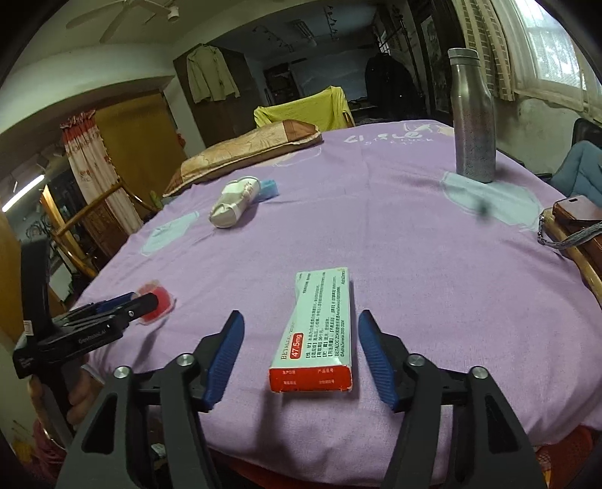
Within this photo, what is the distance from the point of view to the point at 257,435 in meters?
0.107

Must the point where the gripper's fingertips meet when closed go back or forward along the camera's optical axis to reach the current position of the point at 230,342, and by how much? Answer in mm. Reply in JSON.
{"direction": "back", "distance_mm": 37}

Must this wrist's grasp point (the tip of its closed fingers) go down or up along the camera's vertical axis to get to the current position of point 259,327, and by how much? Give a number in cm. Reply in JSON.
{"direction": "down", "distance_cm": 2.2}

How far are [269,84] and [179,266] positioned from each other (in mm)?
5653

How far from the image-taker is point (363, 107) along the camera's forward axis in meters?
3.606

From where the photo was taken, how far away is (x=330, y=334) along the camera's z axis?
12.2cm

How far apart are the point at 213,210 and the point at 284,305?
234 mm

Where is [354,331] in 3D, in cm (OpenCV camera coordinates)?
(3.6, 5.3, 15.4)

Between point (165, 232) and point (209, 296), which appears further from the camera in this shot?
point (165, 232)

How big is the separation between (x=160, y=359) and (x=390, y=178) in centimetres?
38.9

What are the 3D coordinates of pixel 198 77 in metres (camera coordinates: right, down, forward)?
(-1.102, -1.890, 1.713)

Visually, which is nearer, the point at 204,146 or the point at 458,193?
the point at 458,193

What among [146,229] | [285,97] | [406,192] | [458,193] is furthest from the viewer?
[285,97]

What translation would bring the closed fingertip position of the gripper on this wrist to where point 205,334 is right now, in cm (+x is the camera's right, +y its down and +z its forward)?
(-9.0, 3.5, 6.2)

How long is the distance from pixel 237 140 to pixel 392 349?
84.2 cm

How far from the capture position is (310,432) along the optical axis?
0.103 m

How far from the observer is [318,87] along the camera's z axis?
13.251ft

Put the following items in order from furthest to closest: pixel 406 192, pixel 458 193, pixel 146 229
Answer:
pixel 146 229 → pixel 406 192 → pixel 458 193

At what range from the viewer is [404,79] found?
5.595 ft

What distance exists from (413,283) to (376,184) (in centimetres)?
21.2

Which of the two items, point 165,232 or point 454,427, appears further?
point 165,232

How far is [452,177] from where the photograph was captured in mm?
279

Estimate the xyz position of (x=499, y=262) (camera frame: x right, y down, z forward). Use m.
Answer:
(0.176, 0.006, 0.151)

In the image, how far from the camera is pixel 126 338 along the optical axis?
20.0cm

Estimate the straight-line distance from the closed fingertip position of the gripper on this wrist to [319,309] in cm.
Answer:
1.7

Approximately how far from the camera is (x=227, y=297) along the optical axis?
22.7 centimetres

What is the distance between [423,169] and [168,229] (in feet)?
1.765
